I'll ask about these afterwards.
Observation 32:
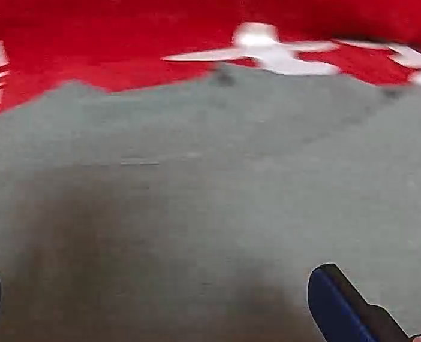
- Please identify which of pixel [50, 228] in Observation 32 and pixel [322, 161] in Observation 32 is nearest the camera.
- Pixel [50, 228] in Observation 32.
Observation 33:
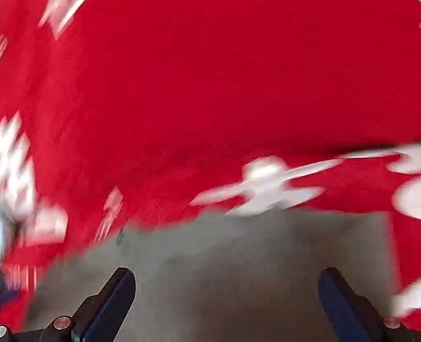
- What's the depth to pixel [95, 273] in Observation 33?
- Roughly 268 mm.
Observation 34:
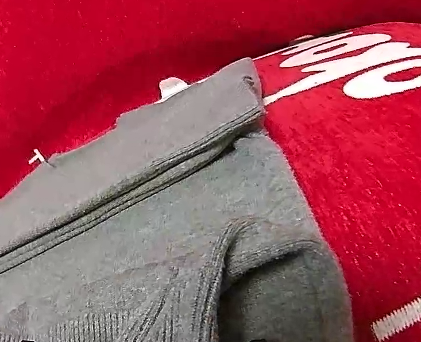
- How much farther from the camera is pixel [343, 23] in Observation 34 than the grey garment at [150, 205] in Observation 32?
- 231 mm.
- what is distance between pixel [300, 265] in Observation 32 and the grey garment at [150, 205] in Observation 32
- Roughly 85 mm.
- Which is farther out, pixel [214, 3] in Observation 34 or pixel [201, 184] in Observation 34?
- Pixel [214, 3] in Observation 34.
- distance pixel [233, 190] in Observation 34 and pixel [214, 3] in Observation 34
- Roughly 305 mm.
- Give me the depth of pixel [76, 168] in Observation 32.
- Roughly 207 mm.
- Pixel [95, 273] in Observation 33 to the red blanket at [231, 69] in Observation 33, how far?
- Roughly 277 mm.
